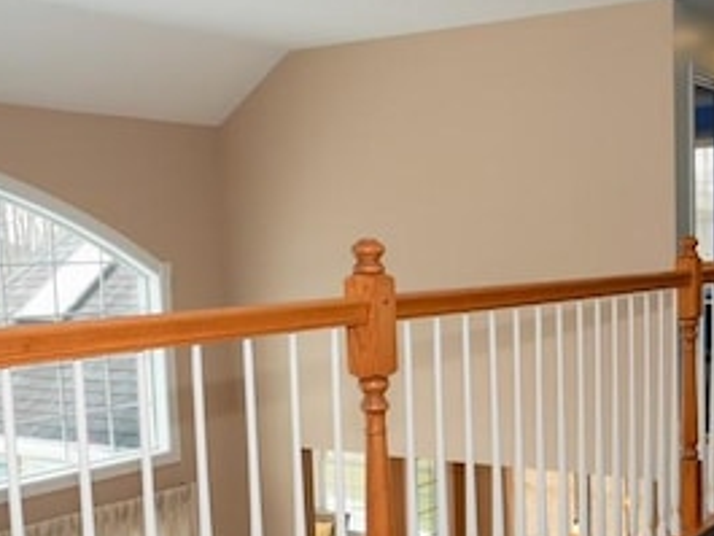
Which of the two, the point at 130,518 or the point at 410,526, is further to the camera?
the point at 130,518

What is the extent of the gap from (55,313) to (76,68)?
5.10ft

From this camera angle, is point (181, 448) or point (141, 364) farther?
point (181, 448)

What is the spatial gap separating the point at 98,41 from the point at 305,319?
4706 millimetres

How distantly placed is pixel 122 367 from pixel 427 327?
2383mm

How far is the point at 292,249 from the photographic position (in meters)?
7.38

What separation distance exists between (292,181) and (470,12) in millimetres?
1938

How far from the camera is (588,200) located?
228 inches

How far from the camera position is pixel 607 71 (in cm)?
566

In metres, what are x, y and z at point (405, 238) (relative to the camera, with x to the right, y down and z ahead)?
(0.31, -0.18, 6.70)

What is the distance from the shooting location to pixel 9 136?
22.2 ft

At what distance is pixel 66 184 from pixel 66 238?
1.24ft

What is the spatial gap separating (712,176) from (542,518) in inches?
161

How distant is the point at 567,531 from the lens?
9.62 ft

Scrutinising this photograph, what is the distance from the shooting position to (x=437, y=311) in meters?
2.36

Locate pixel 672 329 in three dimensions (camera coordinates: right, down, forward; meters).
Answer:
(1.17, 0.23, 3.86)

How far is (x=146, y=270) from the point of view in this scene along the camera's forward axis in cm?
747

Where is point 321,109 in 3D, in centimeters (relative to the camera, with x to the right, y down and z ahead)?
(-20, -100, 710)

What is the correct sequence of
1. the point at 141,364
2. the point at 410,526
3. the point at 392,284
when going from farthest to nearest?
the point at 410,526, the point at 392,284, the point at 141,364

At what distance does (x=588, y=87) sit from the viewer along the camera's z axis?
5754 millimetres

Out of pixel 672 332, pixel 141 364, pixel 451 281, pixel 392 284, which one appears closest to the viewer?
pixel 141 364

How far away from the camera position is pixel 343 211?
7026mm

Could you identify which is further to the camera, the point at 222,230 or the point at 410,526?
the point at 222,230
